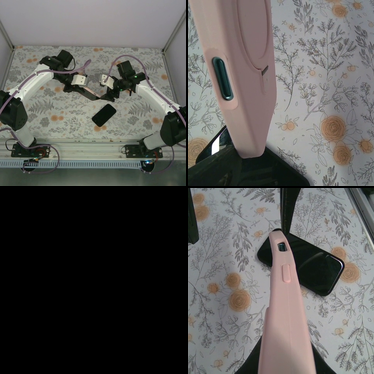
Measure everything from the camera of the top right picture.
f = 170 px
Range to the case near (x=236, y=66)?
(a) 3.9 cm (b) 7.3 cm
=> b
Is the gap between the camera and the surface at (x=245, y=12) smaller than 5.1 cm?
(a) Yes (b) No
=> b
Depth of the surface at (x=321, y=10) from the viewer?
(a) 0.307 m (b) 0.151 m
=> a
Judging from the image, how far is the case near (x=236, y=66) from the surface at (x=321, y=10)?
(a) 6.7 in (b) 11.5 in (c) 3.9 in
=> b
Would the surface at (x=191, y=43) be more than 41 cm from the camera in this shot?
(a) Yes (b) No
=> b
